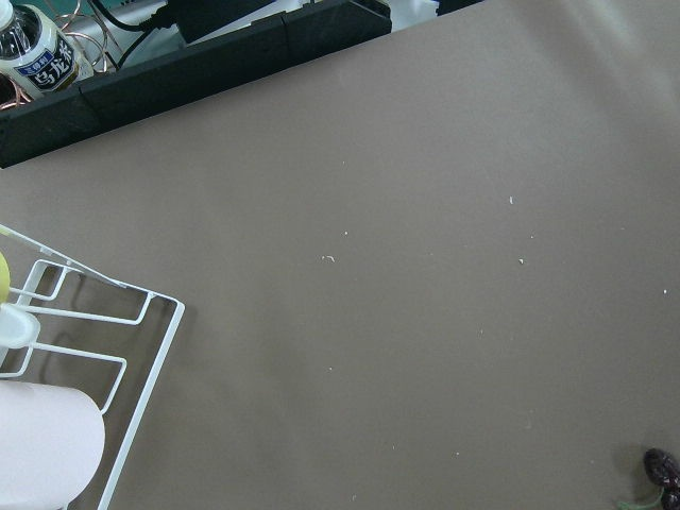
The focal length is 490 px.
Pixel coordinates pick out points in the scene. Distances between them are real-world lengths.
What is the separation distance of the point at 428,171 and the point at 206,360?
25.0 cm

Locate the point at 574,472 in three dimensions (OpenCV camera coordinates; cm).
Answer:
(17.4, 16.0, 36.7)

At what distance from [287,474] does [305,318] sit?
0.12 meters

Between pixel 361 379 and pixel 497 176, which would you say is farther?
pixel 497 176

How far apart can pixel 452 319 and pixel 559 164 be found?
174mm

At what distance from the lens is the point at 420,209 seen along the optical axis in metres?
0.43

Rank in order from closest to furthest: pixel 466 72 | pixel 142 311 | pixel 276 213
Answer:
pixel 142 311 < pixel 276 213 < pixel 466 72

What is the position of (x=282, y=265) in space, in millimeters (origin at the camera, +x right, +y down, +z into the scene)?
(-50, 6, 422)

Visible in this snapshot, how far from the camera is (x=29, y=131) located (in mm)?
432

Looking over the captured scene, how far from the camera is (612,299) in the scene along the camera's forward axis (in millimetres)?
404

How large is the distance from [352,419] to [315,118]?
0.885 feet

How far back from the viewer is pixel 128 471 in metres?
0.38

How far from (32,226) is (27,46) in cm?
15.1

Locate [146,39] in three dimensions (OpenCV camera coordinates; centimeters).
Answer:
(-23.6, -26.5, 59.9)

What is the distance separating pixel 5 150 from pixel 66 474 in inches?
12.20

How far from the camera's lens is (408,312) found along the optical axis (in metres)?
0.41

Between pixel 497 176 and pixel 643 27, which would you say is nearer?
pixel 497 176

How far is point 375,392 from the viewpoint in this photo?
1.274ft

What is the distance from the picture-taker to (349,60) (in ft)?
1.58

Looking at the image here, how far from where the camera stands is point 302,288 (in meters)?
0.41

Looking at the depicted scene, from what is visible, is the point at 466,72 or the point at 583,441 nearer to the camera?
the point at 583,441

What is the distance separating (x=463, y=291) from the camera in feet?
1.34

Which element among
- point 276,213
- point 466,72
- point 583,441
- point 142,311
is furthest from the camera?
point 466,72
